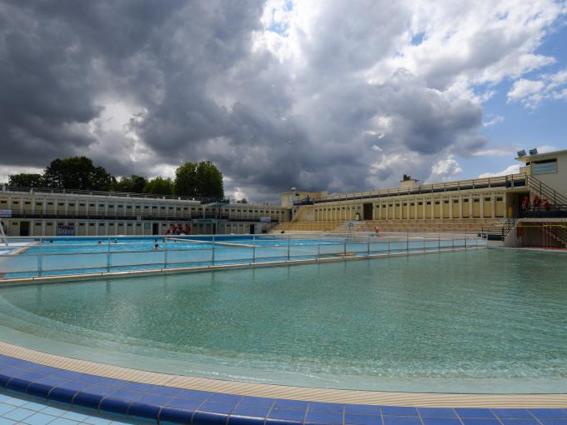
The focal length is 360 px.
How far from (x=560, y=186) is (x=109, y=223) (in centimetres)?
4933

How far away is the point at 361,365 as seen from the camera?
3.69m

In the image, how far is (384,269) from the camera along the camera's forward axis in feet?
40.4

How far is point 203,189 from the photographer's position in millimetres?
71307

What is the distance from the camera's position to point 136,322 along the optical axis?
17.8 feet

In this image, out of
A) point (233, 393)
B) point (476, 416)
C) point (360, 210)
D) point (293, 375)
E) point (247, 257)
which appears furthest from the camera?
point (360, 210)

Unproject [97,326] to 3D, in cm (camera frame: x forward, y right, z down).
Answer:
(525, -259, 159)

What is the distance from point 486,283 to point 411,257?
8.48m

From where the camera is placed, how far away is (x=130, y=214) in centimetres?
4942

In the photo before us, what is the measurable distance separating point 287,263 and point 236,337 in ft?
27.6

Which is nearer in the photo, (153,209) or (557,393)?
(557,393)

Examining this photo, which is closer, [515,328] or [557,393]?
[557,393]

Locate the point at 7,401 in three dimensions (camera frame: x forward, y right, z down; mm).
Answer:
(3114, -2242, 1542)

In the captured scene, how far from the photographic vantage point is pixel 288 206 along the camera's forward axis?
64.7 metres

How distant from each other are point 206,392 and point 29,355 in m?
2.15

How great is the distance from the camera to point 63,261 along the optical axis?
9376mm

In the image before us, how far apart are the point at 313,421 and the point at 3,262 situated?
29.1ft

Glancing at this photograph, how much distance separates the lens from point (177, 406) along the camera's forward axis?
8.88ft

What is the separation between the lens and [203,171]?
7124cm

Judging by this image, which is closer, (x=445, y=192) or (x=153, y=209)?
(x=445, y=192)

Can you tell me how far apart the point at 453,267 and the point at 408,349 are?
10.1 m

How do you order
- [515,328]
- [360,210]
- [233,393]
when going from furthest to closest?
[360,210] > [515,328] > [233,393]

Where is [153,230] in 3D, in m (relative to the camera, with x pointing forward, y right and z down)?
(50.74, -17.71, 2.47)
